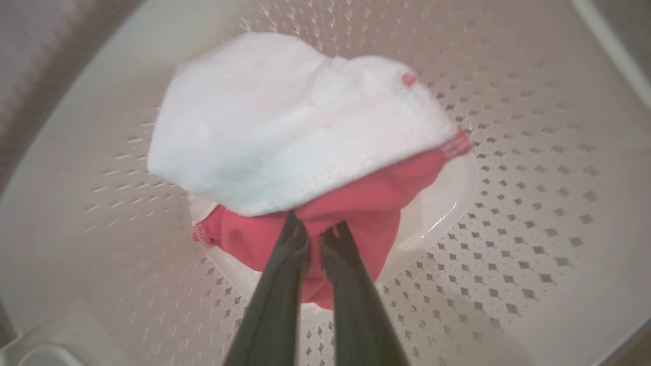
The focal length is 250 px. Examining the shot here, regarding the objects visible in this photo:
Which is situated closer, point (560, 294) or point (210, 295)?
point (560, 294)

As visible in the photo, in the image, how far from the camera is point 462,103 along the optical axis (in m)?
0.17

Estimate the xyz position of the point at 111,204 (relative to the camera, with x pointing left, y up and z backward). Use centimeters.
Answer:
(12.7, -1.8, -14.6)

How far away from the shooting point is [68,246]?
132mm

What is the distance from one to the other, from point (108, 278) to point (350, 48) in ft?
0.71

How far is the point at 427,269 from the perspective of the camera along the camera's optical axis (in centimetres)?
21.4

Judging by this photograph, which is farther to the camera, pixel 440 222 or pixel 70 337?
pixel 440 222

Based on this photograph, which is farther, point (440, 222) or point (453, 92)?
point (440, 222)

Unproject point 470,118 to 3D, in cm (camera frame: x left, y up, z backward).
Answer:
(-10.1, 3.9, -16.9)

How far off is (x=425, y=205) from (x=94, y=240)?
248mm

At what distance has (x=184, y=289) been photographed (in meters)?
0.21

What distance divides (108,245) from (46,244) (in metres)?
0.04

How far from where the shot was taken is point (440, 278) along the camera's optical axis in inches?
7.87

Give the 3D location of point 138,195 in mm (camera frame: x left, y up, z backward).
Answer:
(122, -14, -161)

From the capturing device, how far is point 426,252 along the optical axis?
8.91 inches

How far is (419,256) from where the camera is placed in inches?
9.01

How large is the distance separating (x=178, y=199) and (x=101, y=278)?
0.07 m

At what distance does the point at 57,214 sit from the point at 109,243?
0.05m

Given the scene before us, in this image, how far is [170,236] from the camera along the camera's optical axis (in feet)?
0.69

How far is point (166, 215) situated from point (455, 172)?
0.24m

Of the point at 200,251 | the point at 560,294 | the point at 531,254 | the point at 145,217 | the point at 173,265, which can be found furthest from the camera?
the point at 200,251

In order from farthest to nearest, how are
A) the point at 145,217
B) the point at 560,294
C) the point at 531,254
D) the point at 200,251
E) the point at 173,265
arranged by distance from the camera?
the point at 200,251, the point at 173,265, the point at 145,217, the point at 531,254, the point at 560,294

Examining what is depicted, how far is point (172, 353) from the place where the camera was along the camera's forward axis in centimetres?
17.2
